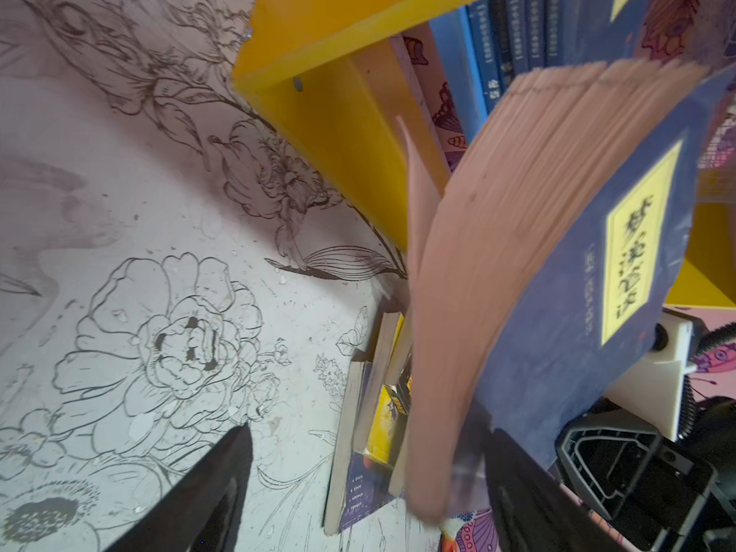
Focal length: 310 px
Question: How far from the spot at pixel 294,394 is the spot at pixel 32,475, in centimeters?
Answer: 15.2

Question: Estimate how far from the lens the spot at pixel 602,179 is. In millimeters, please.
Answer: 76

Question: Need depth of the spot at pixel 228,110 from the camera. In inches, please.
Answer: 7.9

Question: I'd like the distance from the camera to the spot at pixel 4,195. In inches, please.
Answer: 4.7

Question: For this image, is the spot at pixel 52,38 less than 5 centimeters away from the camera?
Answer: no

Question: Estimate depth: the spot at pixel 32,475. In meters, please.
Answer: 0.128

